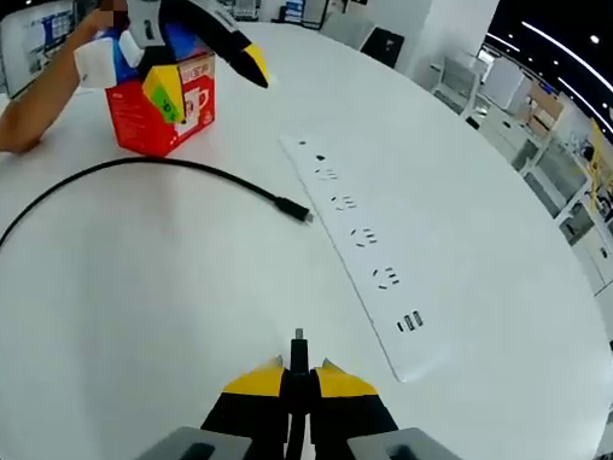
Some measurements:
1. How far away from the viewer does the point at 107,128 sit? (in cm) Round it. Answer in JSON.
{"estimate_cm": 26}
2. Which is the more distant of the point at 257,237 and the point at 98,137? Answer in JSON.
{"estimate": "point at 98,137"}
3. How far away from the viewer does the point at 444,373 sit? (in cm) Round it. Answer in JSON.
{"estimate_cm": 15}
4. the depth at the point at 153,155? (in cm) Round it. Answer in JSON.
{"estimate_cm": 23}
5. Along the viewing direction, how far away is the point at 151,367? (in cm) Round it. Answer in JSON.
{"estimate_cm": 12}
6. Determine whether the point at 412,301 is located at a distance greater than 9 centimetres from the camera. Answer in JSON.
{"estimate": true}
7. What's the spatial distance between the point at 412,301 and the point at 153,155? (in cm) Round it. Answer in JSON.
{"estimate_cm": 29}
